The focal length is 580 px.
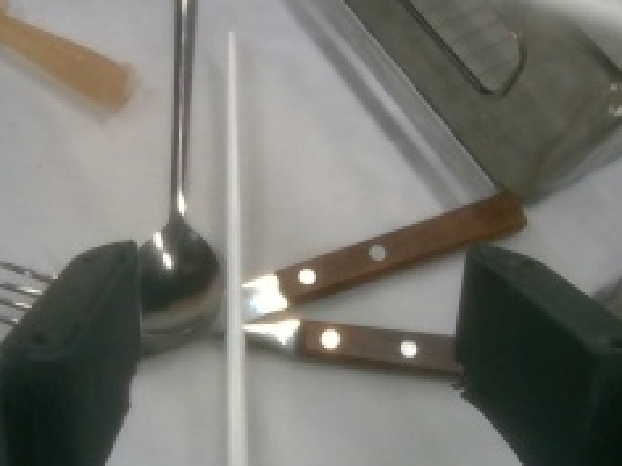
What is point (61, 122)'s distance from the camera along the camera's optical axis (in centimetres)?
22.7

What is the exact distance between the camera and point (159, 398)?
188mm

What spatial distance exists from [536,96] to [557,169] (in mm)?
30

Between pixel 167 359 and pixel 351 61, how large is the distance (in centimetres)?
15.1

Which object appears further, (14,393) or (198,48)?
(198,48)

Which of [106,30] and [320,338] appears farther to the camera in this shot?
[106,30]

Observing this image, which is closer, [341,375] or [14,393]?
[14,393]

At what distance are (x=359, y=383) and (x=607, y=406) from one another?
0.132 metres

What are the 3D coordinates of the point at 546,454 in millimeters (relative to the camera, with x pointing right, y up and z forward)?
(32, -30, 81)

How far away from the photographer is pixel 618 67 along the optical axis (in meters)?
0.169

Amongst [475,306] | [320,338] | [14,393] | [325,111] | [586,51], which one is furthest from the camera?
[325,111]

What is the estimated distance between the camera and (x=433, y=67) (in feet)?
0.775

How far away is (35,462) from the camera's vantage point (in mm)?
66

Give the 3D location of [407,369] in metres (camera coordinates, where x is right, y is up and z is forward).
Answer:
(0.032, -0.046, 0.197)

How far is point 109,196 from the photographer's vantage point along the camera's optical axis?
0.216m

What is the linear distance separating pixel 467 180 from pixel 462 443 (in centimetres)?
10.2

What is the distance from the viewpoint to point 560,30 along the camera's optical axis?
0.176 meters

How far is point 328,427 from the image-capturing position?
0.633 feet

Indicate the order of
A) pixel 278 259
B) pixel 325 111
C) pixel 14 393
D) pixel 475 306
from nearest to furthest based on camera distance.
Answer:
pixel 14 393 < pixel 475 306 < pixel 278 259 < pixel 325 111

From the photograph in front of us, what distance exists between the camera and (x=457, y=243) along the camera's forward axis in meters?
0.216

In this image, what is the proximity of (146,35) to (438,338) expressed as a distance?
0.177 meters

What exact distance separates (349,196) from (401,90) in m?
0.058

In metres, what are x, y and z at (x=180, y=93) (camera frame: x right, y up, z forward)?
(-0.055, 0.059, 0.239)
